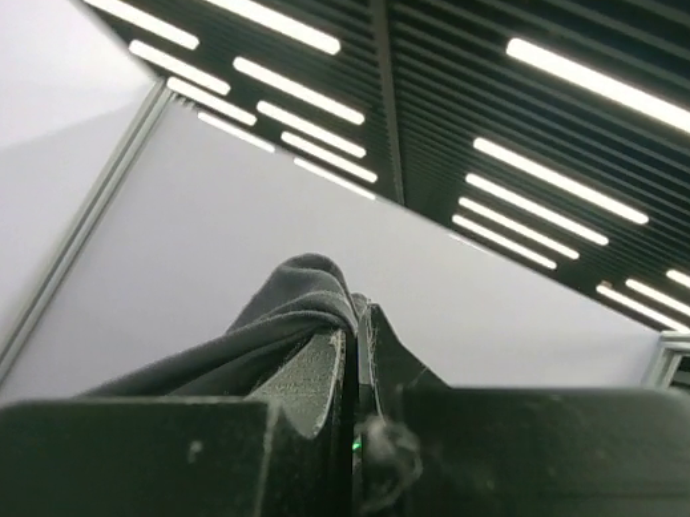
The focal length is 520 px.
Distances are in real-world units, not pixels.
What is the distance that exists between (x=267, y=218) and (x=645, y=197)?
2.463 m

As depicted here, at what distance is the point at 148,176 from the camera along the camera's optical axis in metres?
0.965

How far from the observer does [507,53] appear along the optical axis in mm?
2125

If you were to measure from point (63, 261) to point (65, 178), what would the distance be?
0.518ft

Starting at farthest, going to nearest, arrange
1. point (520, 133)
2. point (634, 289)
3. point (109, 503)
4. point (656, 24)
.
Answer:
1. point (634, 289)
2. point (520, 133)
3. point (656, 24)
4. point (109, 503)

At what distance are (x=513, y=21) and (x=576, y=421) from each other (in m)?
2.242

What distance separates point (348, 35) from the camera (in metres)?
2.625

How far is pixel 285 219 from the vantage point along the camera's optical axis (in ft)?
3.035

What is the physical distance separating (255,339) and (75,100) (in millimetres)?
799

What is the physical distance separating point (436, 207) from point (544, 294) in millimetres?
3603

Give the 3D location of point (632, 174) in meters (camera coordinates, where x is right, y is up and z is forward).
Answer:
(1.440, 0.420, 2.531)

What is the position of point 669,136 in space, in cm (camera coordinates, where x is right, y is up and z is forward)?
(136.7, 51.5, 211.2)

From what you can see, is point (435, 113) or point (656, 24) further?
point (435, 113)

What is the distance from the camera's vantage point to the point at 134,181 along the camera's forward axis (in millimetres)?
966

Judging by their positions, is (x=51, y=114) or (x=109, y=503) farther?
(x=51, y=114)

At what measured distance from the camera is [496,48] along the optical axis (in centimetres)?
213.4

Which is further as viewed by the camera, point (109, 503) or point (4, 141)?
point (4, 141)

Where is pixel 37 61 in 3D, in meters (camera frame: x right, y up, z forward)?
(-0.415, 0.266, 0.713)

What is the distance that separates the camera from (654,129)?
6.941 ft

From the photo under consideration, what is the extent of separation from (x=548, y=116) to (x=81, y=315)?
2203 millimetres

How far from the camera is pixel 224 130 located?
0.961 meters

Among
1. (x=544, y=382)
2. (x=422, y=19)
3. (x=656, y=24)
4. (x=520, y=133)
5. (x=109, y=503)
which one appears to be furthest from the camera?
(x=520, y=133)

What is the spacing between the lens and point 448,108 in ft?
9.377
